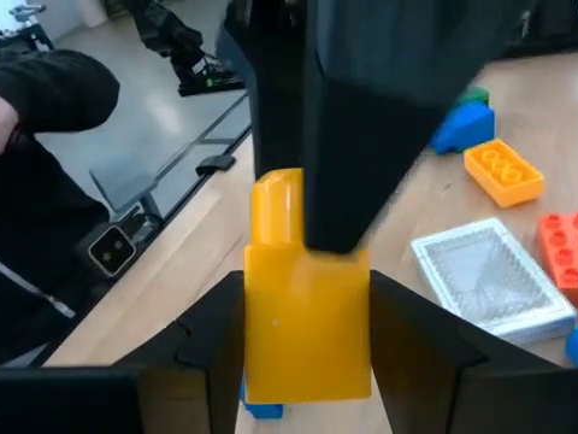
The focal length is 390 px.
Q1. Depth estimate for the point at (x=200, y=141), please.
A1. About 2464 millimeters from the camera.

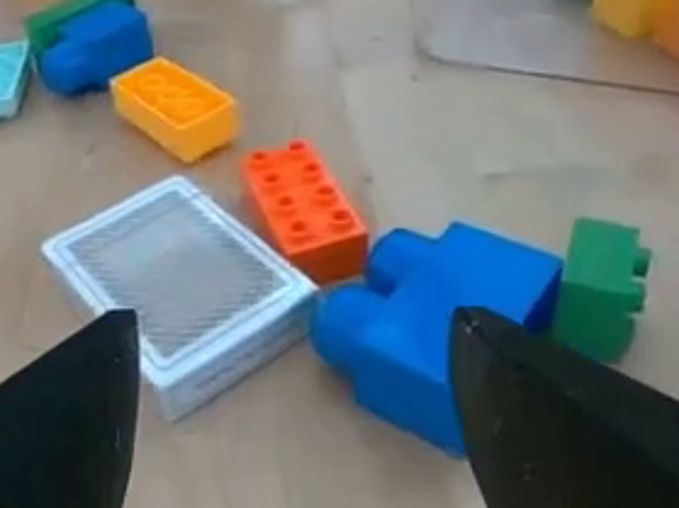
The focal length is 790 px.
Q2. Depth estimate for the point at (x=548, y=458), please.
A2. About 84 millimeters from the camera.

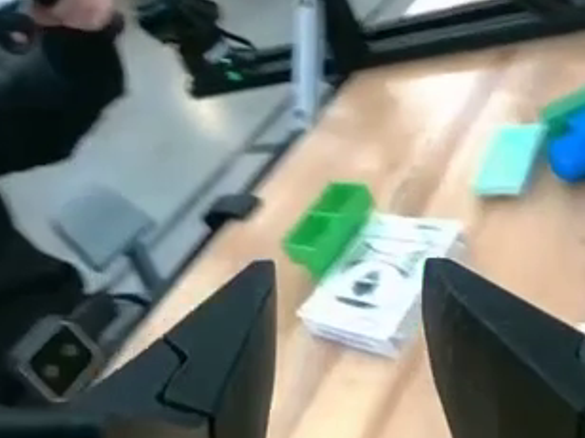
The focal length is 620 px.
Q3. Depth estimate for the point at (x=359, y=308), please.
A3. About 348 millimeters from the camera.

